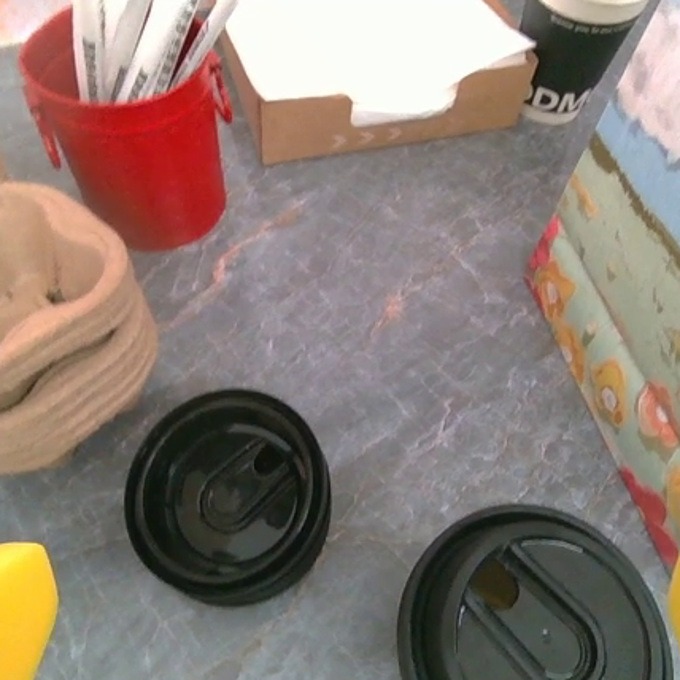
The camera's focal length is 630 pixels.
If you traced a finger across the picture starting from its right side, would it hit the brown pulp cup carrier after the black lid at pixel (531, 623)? Yes.
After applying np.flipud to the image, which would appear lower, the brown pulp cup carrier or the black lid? The brown pulp cup carrier.
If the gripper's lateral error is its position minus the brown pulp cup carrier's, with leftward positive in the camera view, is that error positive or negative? Negative.
